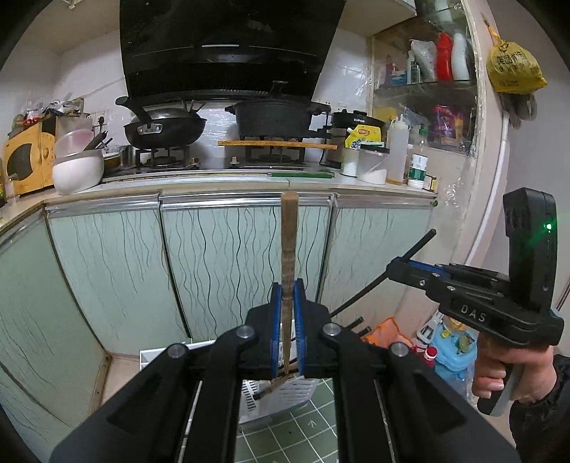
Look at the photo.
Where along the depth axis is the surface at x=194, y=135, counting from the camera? Approximately 69 centimeters.
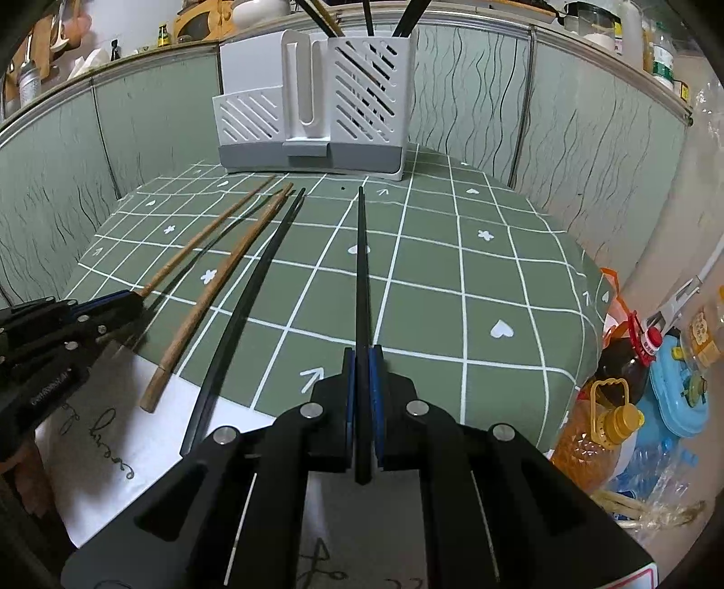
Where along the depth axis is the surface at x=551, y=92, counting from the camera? Approximately 35 centimeters.
